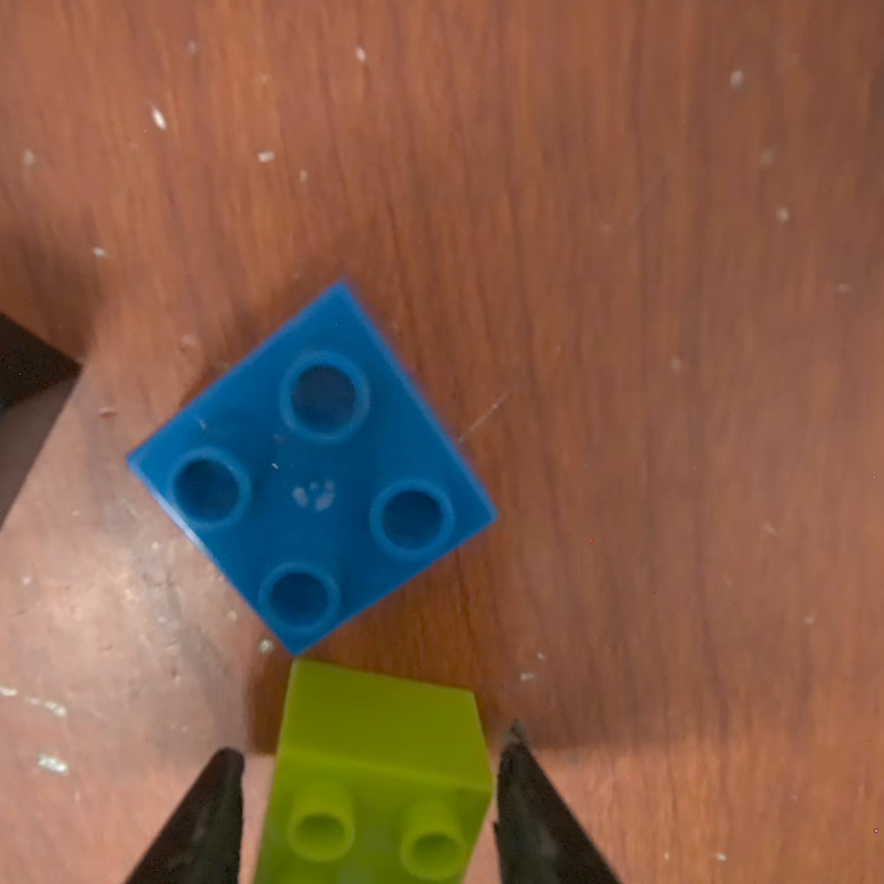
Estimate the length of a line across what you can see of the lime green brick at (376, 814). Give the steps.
Actual size ≈ 2.9 cm
Opposite edges: (270, 796), (479, 832)
Size in the image = √((479 − 270)² + (832 − 796)²) = 212 px
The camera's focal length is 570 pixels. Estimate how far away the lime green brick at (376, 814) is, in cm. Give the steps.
Depth = focal length × actual size ÷ size in the image = 570 × 2.9 ÷ 212 = 7.8 cm
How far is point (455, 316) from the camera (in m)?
0.076
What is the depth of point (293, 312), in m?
0.075
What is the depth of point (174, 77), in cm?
6.7
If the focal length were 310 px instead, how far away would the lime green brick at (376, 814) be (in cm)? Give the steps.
Depth = focal length × actual size ÷ size in the image = 310 × 2.9 ÷ 212 = 4.2 cm
